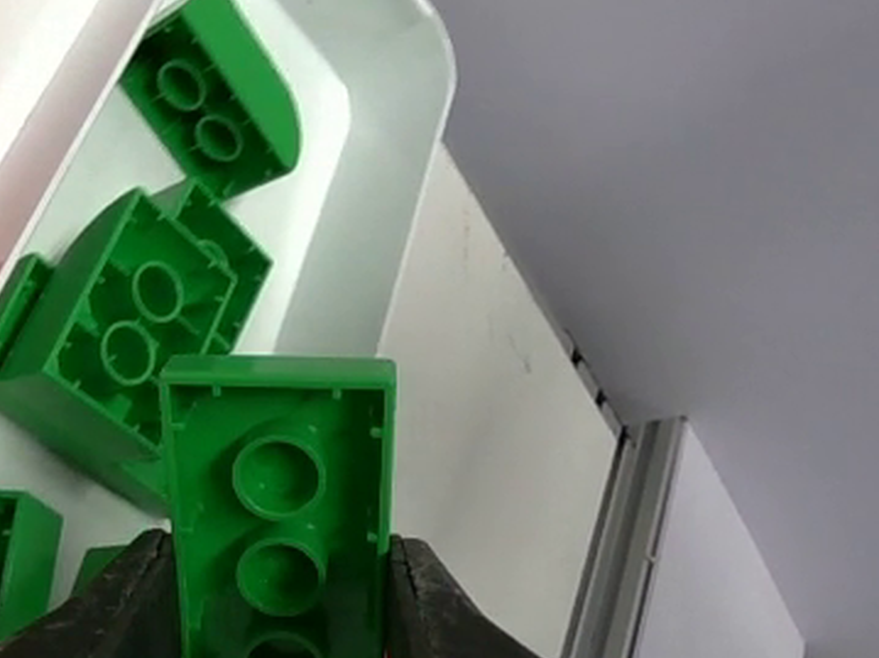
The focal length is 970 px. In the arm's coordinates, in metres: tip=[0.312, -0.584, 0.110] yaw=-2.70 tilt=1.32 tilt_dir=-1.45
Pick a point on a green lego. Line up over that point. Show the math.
Green lego: pixel (282, 468)
Where the gripper would land: (285, 557)
Error right in the image: about -0.013 m
Error up in the image: about 0.010 m
Image right, in the arm's axes = (cos(yaw), sin(yaw)) = (cos(-2.70), sin(-2.70)) = (-0.904, -0.427)
Image up, in the arm's axes = (-sin(yaw), cos(yaw)) = (0.427, -0.904)
Move = error right * image right + error up * image up = -0.013 * (-0.904, -0.427) + 0.010 * (0.427, -0.904) = (0.016, -0.003) m
Target = tip + move = (0.312, -0.584) + (0.016, -0.003) = (0.328, -0.587) m
Distance to move = sqrt(0.016^2 + (-0.003)^2) = 0.016 m
Lined up before moving (within 0.02 m)? 0.016 < 0.02, so yes
